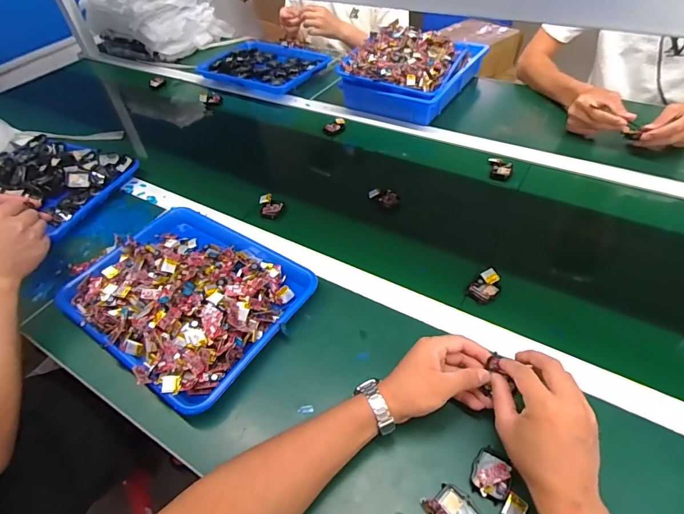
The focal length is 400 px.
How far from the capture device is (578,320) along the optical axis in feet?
1.902

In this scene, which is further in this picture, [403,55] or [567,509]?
[403,55]

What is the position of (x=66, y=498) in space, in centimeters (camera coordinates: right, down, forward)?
(-42.6, 37.4, 61.9)

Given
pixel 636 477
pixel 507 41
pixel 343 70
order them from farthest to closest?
pixel 507 41
pixel 343 70
pixel 636 477

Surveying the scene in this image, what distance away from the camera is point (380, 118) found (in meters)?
0.928

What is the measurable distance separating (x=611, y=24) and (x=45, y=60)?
2097 mm

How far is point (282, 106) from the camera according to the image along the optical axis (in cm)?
102.8

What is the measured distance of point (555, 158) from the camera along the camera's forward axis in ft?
2.482

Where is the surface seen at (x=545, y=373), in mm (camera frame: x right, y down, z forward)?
(195, 111, 383)

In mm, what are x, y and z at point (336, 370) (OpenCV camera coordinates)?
(-6, 144, 509)

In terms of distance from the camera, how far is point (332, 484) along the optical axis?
417 millimetres

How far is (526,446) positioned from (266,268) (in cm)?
40.6

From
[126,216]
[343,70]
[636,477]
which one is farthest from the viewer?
[343,70]

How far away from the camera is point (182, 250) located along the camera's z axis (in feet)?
2.132

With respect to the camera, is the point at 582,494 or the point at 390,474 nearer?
the point at 582,494

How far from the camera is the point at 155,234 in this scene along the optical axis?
68.1cm

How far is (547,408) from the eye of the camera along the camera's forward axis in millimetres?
350

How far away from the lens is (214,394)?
0.473 metres

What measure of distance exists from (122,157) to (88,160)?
0.073 m

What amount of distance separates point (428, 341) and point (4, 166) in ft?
2.998

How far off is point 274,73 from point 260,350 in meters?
0.818

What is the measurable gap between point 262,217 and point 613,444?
0.581 metres

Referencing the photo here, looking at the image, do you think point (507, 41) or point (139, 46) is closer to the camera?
point (139, 46)
